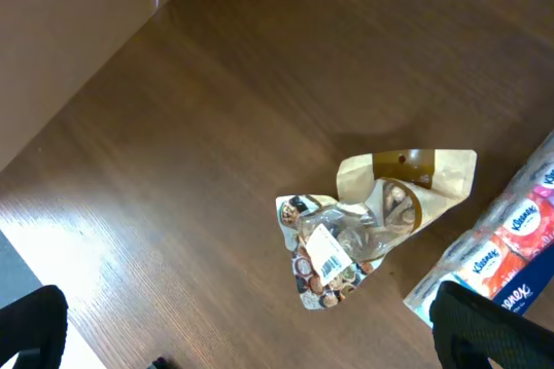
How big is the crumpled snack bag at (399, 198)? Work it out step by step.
True span ≈ 20.6 cm
Endpoints: (292, 259), (476, 155)
Span in the image = √((476 − 292)² + (259 − 155)²) = 211 px
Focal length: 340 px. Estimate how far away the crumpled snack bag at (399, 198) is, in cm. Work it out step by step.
Distance from the camera = focal length × true span ÷ span in the image = 340 × 20.6 ÷ 211 = 33.2 cm
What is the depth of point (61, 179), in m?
0.463
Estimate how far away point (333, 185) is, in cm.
40.7
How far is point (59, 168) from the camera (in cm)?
46.7
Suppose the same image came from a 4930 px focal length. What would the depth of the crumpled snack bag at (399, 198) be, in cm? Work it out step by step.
Distance from the camera = focal length × true span ÷ span in the image = 4930 × 20.6 ÷ 211 = 481.3 cm
